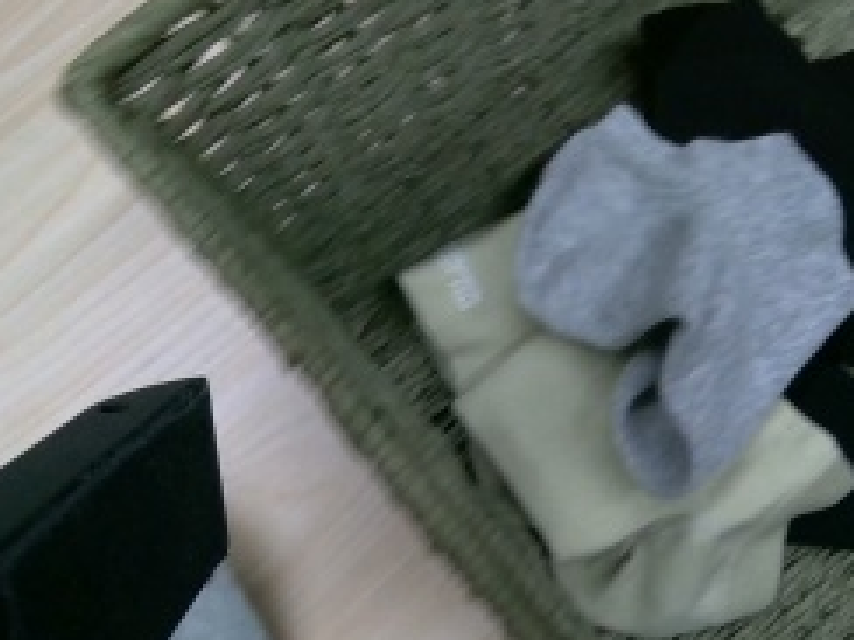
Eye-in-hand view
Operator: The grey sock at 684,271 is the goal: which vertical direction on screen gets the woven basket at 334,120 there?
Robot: Down
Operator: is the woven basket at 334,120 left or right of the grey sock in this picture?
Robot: Left
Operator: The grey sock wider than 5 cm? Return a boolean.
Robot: True
